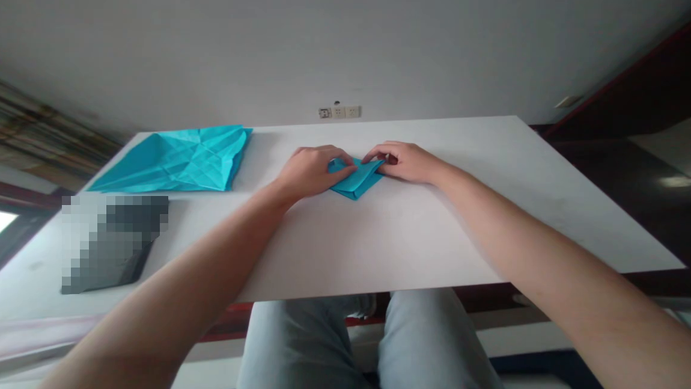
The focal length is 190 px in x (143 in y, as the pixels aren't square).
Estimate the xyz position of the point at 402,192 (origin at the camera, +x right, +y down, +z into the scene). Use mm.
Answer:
(97, -5, 309)

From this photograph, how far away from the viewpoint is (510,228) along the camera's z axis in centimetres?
21.0

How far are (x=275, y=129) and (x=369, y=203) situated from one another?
12.57 inches

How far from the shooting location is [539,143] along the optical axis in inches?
14.49

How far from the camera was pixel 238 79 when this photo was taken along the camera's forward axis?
3.597 feet

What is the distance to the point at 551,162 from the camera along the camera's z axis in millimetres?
333

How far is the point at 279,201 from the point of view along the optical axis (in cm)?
24.8

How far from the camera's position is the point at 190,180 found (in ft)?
1.140

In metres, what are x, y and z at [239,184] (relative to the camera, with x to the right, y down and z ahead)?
(-0.188, -0.024, 0.345)

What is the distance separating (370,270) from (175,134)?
0.525 meters

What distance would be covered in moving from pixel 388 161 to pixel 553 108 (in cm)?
164.8

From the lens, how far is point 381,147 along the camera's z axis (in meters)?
0.314

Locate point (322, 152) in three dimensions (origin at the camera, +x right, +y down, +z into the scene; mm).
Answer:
(-34, -83, 284)

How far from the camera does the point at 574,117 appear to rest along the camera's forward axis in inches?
42.72

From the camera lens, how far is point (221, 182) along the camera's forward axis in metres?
0.331

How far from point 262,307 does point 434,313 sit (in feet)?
1.116
